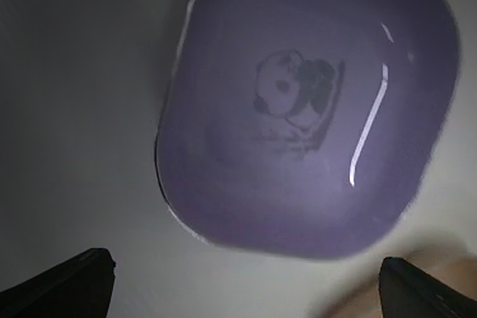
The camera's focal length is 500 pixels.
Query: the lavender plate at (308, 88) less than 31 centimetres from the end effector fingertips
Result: yes
